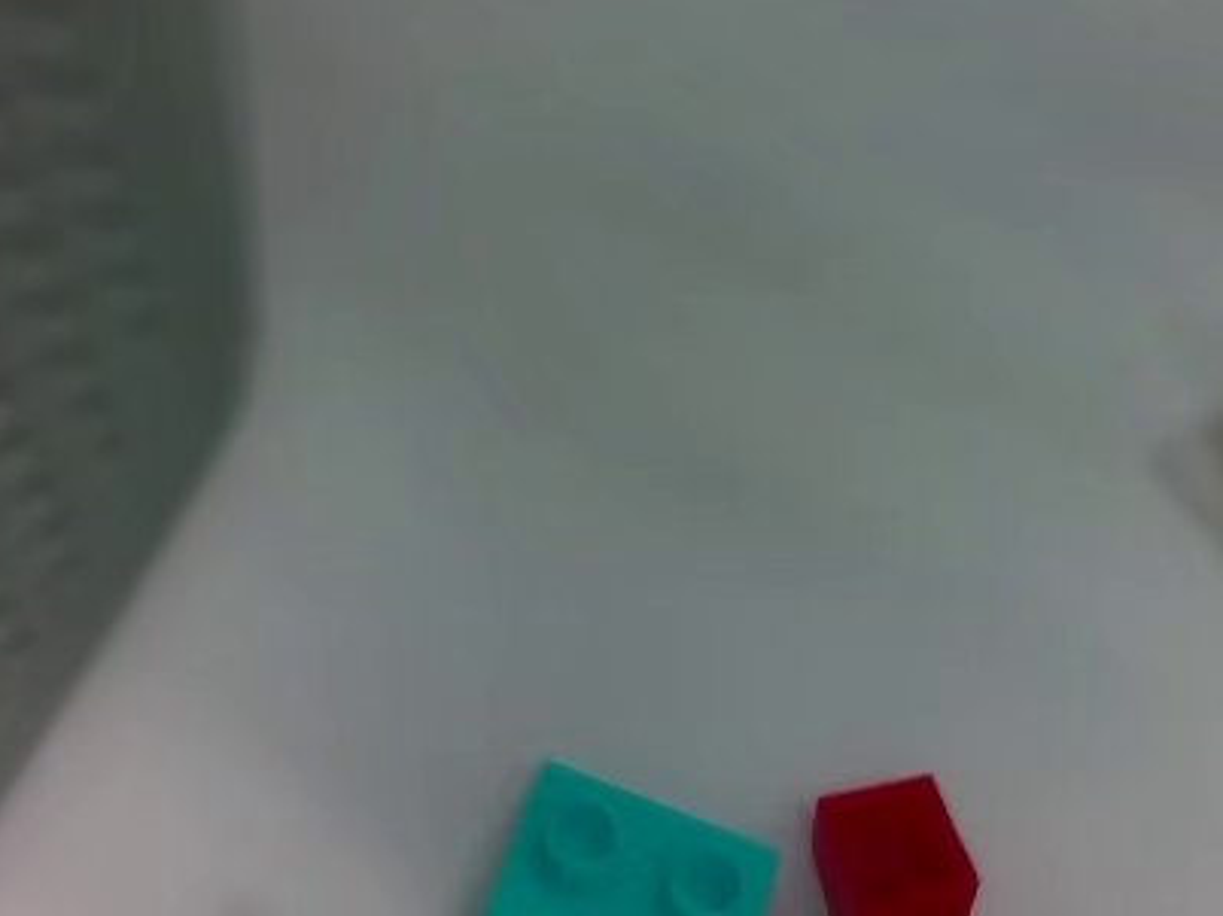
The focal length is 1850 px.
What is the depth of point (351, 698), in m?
0.236
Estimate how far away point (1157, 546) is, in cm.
25.7
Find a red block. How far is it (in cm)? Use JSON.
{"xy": [886, 850], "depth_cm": 22.6}
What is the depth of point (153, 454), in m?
0.214
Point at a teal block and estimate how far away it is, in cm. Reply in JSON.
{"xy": [625, 914], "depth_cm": 21.9}
